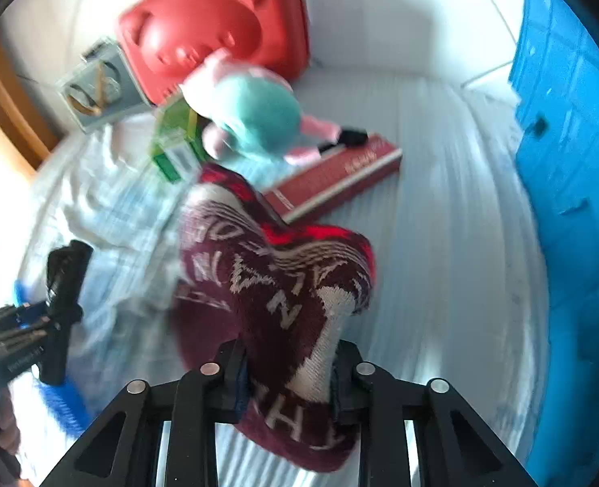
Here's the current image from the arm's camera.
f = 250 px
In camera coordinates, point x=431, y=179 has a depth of 0.236 m.
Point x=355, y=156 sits 0.226 m from the camera.
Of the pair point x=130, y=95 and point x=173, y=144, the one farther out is point x=130, y=95.
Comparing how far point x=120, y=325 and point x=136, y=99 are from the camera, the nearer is point x=120, y=325.
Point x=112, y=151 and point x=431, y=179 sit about 0.501 m from each other.
